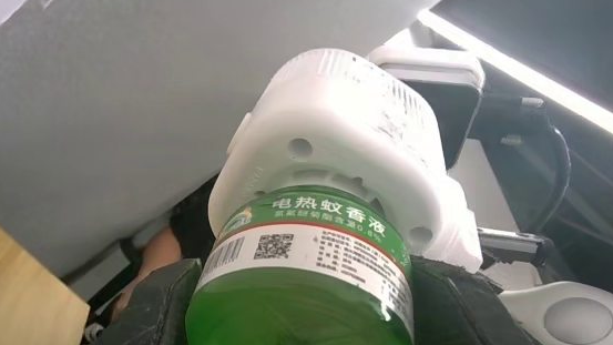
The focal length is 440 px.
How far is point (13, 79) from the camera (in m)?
0.657
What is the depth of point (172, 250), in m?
1.064
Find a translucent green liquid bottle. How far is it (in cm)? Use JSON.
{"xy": [300, 312], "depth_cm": 7.2}
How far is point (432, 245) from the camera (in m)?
0.101
